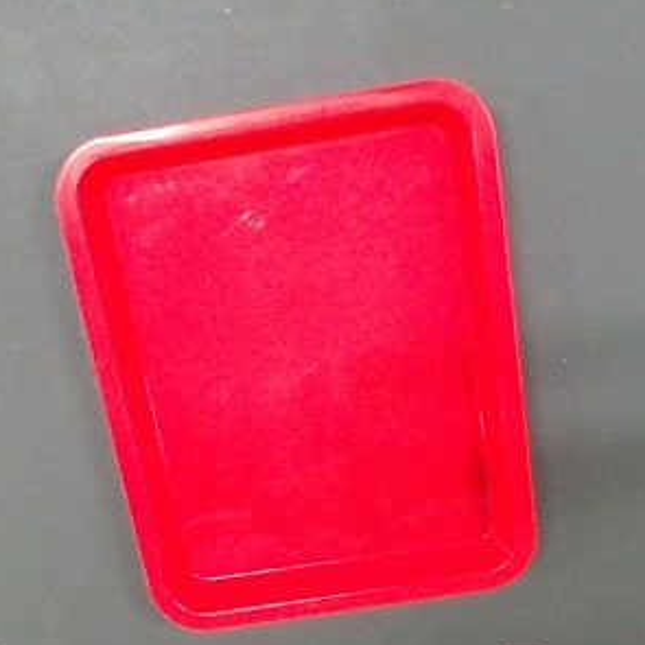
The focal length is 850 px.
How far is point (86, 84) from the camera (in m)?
0.516
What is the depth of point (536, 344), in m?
0.560
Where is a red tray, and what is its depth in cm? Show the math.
Location: (291, 267)
Endpoints: (266, 110), (351, 605)
Apparent span = sqrt((351 - 266)^2 + (605 - 110)^2) = 502 px
Real span: about 33.3 cm
Depth = focal length * real span / apparent span = 850 * 33.3 / 502 = 56.4 cm
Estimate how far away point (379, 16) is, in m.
0.507
